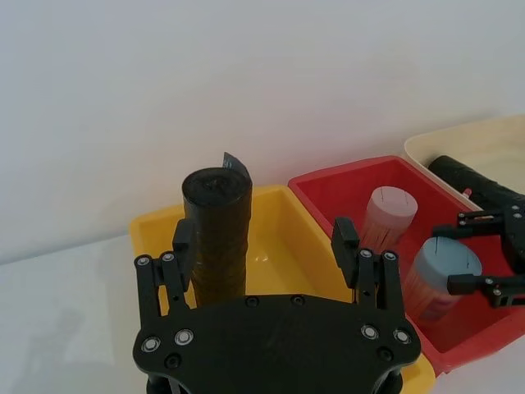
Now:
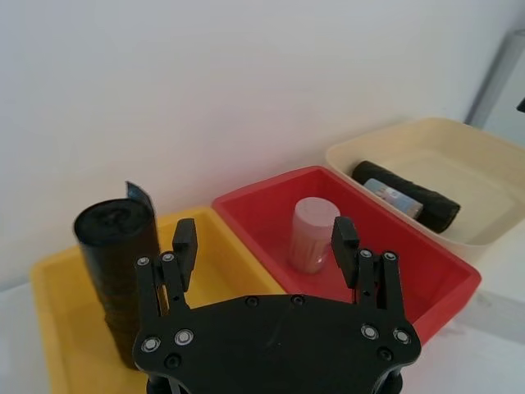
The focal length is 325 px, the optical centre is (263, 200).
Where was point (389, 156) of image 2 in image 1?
[471, 152]
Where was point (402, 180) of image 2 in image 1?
[485, 179]
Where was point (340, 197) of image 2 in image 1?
[416, 189]
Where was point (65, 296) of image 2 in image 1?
[153, 251]
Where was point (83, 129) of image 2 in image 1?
[181, 102]
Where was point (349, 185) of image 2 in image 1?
[427, 178]
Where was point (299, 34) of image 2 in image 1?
[394, 17]
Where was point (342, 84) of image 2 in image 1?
[430, 73]
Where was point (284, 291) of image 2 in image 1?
hidden
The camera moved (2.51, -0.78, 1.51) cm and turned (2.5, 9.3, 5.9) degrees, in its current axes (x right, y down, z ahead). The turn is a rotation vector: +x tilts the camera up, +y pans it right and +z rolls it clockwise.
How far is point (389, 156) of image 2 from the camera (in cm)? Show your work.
Same point in image 1: (471, 152)
Lens distortion: small
With the camera's turn undone = (471, 152) rotated by (-2.5, -9.3, -5.9) degrees = (398, 153)
Shift in x = 398 − 389 = 9 px, too small to triangulate
Depth ≈ 61.2 cm
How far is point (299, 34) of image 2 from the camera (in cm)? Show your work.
Same point in image 1: (394, 17)
Lens distortion: small
With the camera's turn undone = (394, 17) rotated by (-2.5, -9.3, -5.9) degrees = (317, 34)
Shift in x = 317 − 299 = 18 px
Pixels from centre = 317 − 263 = 54 px
Depth = (focal length × move right − pixels from centre × move ahead) / shift = (325 × 2.51 − 54 × 1.51) / 18 = (815.75 − 81.54) / 18 = 734.21 / 18 = 40.8 cm
